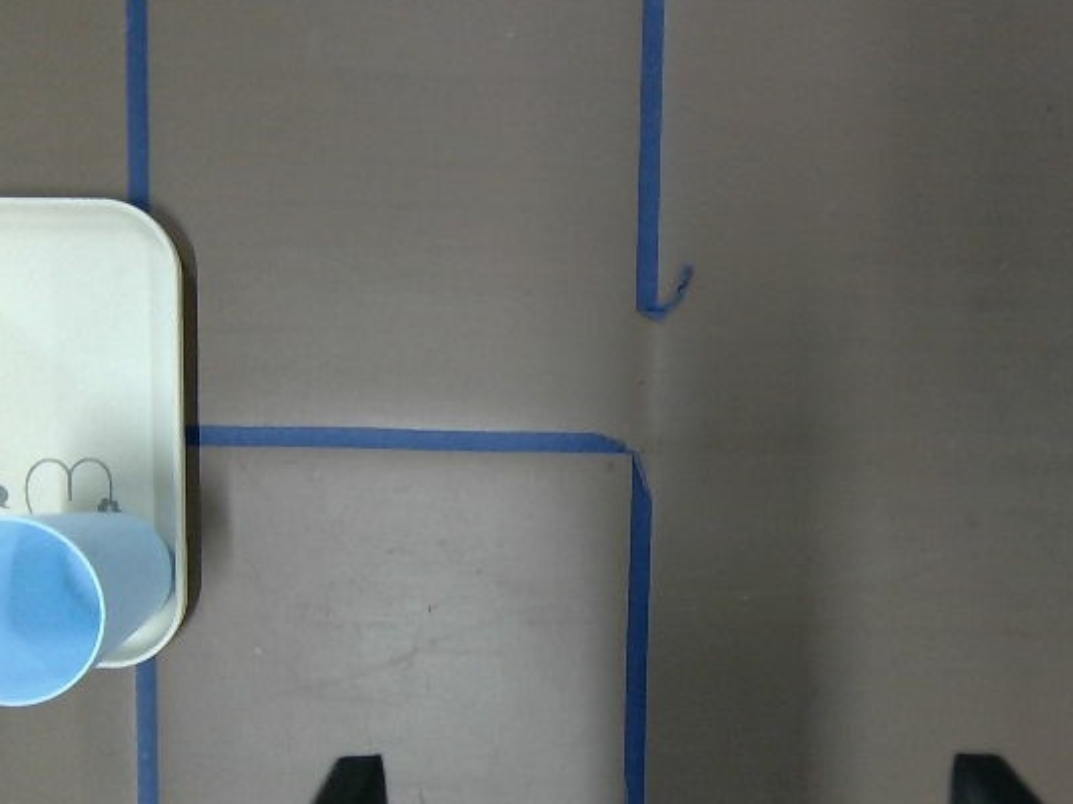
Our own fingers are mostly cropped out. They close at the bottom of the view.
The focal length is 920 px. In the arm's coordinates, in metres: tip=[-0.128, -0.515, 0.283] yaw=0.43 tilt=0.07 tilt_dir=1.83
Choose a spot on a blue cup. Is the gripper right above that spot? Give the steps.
Blue cup: pixel (56, 585)
Going straight down, the gripper lands at: (629, 532)
Offset right in the picture ≈ -0.272 m
Offset up in the picture ≈ -0.018 m
Picture right, in the arm's axes = (cos(yaw), sin(yaw)) = (cos(0.43), sin(0.43)) = (0.909, 0.417)
Picture up, in the arm's axes = (-sin(yaw), cos(yaw)) = (-0.417, 0.909)
Move = offset right × picture right + offset up × picture up = -0.272 × (0.909, 0.417) + (-0.018) × (-0.417, 0.909) = (-0.240, -0.130) m
Goal = tip + move = (-0.128, -0.515) + (-0.240, -0.130) = (-0.368, -0.645) m
Distance to move = √((-0.240)² + (-0.130)²) = 0.273 m
Lined up (within 0.02 m)? 0.273 ≥ 0.02, so no
